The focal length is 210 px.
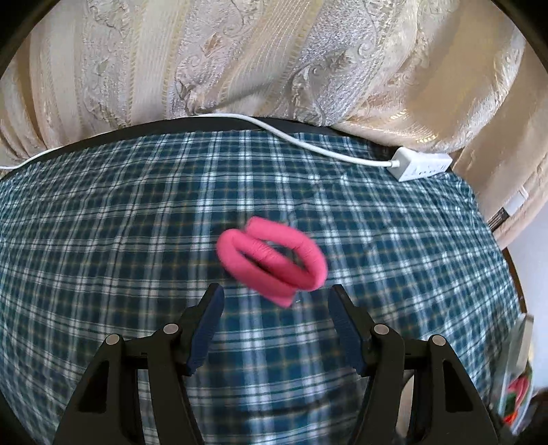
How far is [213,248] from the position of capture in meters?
0.165

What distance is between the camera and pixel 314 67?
7.18 inches

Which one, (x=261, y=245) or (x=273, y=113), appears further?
(x=273, y=113)

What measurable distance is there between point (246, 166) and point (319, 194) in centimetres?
8.6

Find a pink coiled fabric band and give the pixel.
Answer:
[272, 261]

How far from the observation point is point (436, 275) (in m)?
0.180

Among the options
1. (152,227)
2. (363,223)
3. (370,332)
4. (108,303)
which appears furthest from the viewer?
(363,223)

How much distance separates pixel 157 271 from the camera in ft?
0.476

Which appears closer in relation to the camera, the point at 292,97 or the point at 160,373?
the point at 160,373

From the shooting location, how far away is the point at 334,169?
0.810ft

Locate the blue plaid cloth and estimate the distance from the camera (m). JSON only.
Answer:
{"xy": [137, 223], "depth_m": 0.165}

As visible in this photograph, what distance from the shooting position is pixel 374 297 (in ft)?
0.521

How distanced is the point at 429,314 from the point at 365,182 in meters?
0.173

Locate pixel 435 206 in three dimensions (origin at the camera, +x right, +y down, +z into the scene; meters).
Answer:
(0.242, -0.040, 0.250)

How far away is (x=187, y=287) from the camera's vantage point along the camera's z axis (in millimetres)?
143

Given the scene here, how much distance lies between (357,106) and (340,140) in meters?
0.062

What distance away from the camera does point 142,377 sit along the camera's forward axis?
9.8 centimetres

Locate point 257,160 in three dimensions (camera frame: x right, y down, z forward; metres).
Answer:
(-0.020, -0.083, 0.235)

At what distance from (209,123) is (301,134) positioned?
0.448ft
